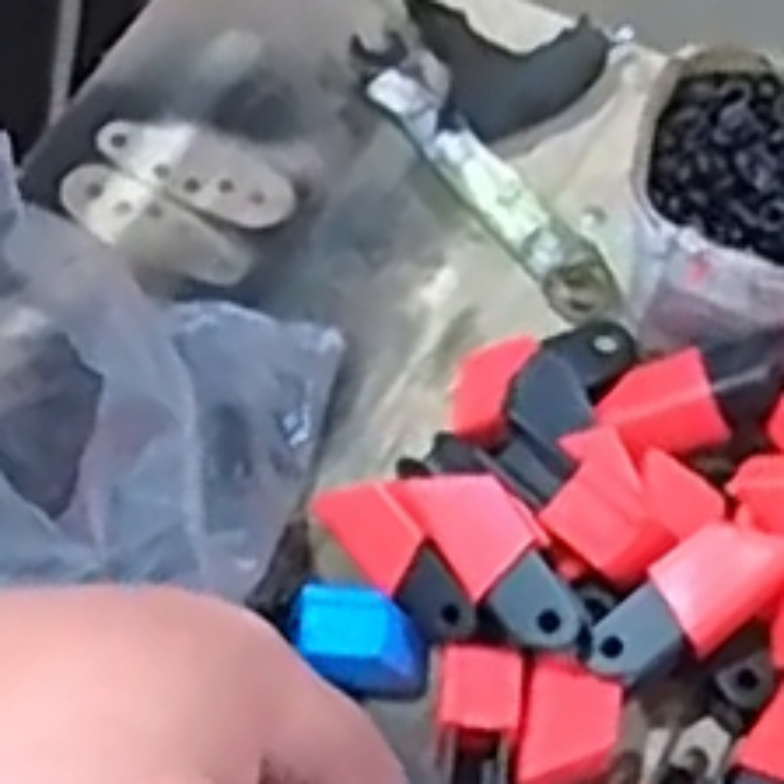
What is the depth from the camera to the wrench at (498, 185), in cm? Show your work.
Edge pixels: (361, 42), (604, 320)
Actual size across the view ~ 16.4 cm
Size in the image = sqrt((604 - 361)**2 + (320 - 42)**2) = 369 px
Focal length ~ 1950 px
Depth = focal length * actual size / size in the image = 1950 * 16.4 / 369 = 86.7 cm
